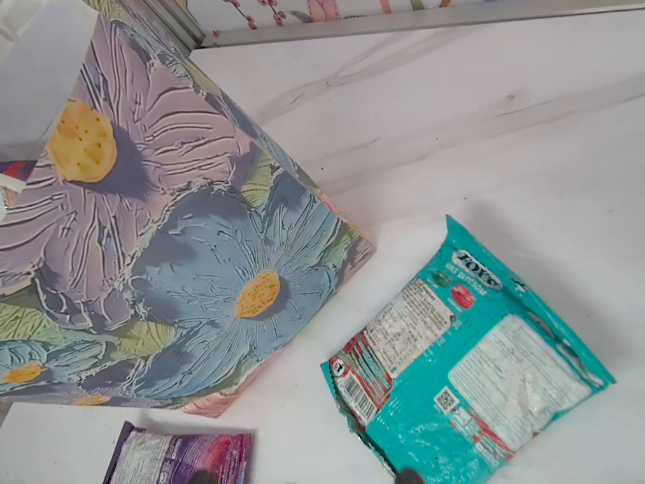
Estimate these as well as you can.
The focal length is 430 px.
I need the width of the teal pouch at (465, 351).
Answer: My estimate is 0.145 m.
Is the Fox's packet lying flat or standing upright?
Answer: It is lying flat on the surface.
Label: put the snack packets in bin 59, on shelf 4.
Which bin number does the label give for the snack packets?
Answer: The label says they go in bin 59.
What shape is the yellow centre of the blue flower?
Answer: Roughly oval
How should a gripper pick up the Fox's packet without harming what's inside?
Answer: Grip it gently, since the soft packaging can be crushed if squeezed hard.
